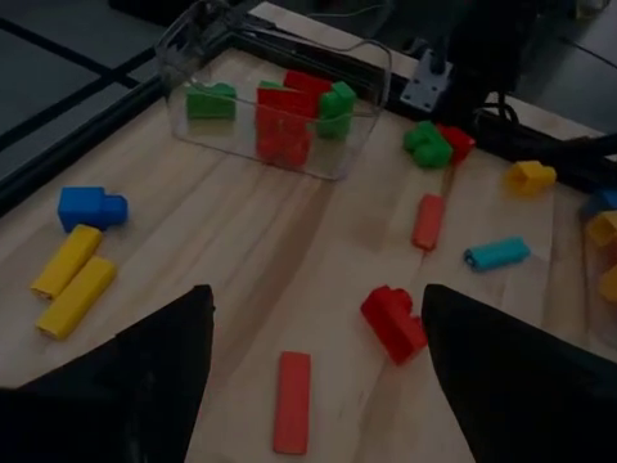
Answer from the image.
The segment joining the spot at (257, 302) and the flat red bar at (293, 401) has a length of 9.8cm.
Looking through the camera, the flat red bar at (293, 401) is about 32.3cm away.
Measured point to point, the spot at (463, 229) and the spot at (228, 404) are 33.4cm apart.
